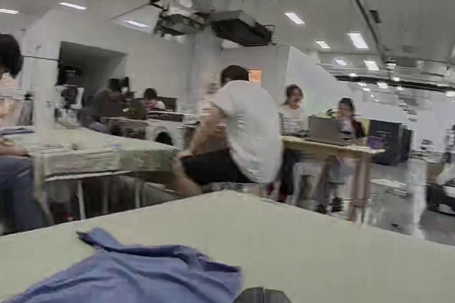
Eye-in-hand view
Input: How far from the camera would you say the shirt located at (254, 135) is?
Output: About 1.70 m from the camera.
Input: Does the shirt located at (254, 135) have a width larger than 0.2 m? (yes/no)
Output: Yes
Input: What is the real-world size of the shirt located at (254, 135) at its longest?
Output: 0.69 m end to end.
